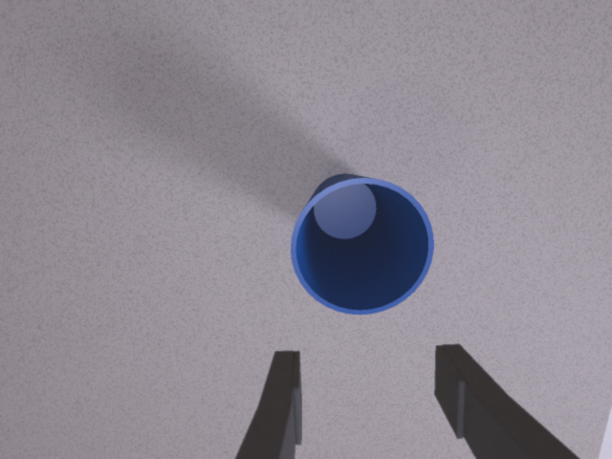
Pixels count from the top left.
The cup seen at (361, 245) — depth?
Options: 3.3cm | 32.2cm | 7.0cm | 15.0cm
32.2cm
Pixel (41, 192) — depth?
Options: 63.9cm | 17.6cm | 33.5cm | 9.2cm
33.5cm
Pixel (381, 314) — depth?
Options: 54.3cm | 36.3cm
36.3cm
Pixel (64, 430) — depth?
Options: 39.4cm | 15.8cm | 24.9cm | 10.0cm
39.4cm
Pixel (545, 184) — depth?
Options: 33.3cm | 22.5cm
33.3cm
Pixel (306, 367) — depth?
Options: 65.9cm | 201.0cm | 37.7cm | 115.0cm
37.7cm
